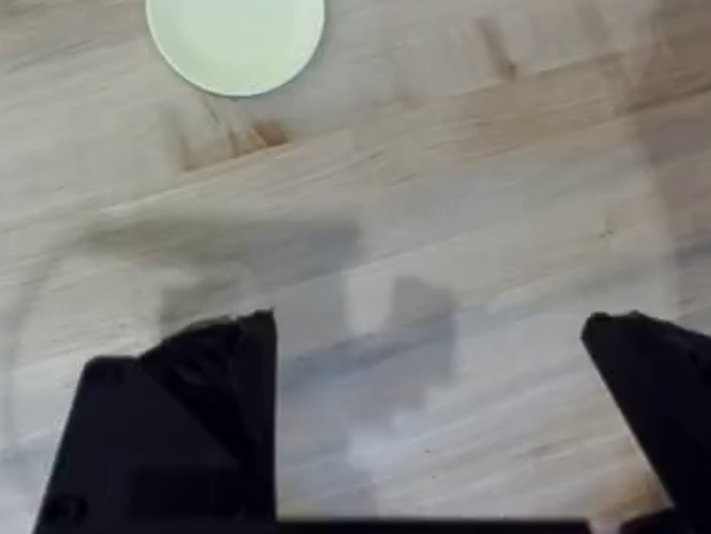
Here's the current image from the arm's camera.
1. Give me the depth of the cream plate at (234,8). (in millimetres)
443 mm
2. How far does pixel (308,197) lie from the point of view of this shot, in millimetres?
457 mm
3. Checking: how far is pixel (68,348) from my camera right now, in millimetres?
422 mm
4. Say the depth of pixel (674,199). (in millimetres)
513 mm
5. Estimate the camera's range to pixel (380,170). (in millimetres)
467 mm
